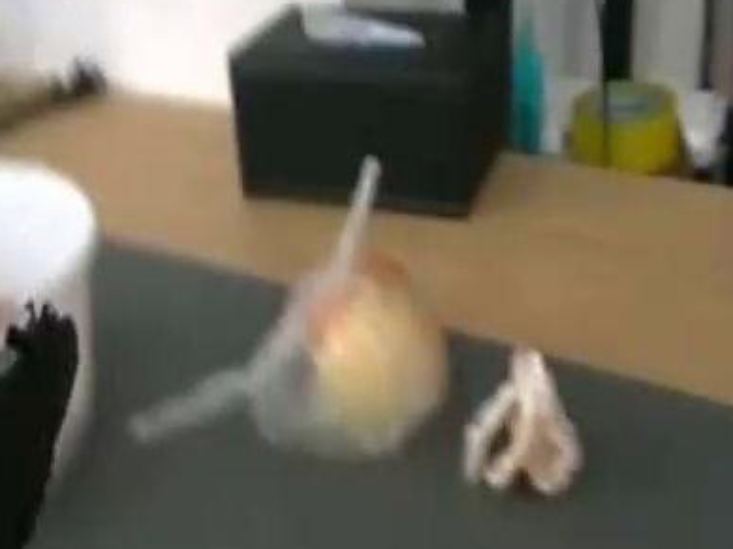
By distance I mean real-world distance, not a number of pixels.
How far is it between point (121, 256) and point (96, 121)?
11.25 inches

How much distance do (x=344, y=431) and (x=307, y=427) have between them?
0.021 metres

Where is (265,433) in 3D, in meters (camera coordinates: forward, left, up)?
(0.524, 0.058, -0.069)

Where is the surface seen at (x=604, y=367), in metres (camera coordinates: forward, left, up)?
(0.562, -0.147, -0.044)

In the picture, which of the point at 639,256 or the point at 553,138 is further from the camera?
the point at 553,138

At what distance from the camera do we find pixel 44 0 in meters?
1.077

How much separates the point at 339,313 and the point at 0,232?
24.7 centimetres

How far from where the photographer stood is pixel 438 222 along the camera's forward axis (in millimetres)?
732

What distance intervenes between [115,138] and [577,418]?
58.8 centimetres

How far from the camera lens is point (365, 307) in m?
0.508

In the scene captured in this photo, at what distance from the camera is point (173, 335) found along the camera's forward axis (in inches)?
24.87

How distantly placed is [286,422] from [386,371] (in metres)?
0.060

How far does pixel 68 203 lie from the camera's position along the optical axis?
56.6cm

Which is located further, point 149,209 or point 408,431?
point 149,209

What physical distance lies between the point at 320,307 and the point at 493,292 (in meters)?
0.174

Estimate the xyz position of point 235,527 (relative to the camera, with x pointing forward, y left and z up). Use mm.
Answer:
(474, 69, -100)

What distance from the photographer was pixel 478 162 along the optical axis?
758 millimetres

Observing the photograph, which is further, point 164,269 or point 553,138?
point 553,138

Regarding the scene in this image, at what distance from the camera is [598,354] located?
0.573m

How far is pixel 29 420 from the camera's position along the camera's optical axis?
114 millimetres

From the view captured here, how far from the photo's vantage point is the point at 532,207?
2.430 ft

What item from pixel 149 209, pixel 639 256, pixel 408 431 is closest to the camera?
pixel 408 431

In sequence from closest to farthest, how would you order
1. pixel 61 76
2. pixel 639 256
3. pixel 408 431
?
1. pixel 408 431
2. pixel 639 256
3. pixel 61 76
